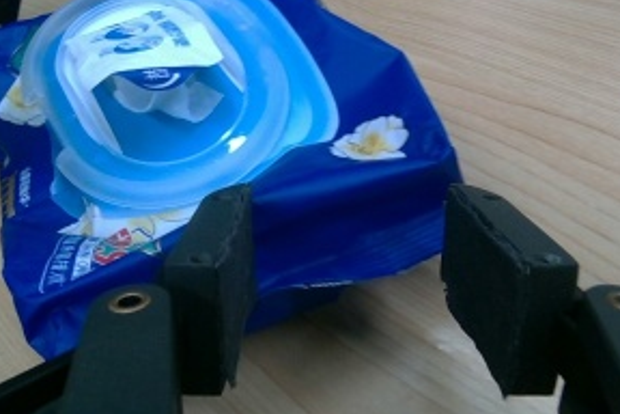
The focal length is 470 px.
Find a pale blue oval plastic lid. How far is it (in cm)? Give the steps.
Pixel: (143, 162)
Edges: (48, 124), (304, 49)
Span in the image = sqrt((304 - 48)^2 + (124 - 49)^2) = 267 px
Actual span ≈ 8.4 cm
Distance = focal length * actual span / span in the image = 470 * 8.4 / 267 = 14.8 cm
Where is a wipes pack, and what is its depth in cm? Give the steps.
Pixel: (190, 87)
Edges: (2, 216), (401, 56)
Span in the image = sqrt((401 - 2)^2 + (216 - 56)^2) = 430 px
Actual span ≈ 13.4 cm
Distance = focal length * actual span / span in the image = 470 * 13.4 / 430 = 14.6 cm
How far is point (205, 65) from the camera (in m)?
0.149
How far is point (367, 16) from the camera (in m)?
0.229
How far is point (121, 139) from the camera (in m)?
0.143
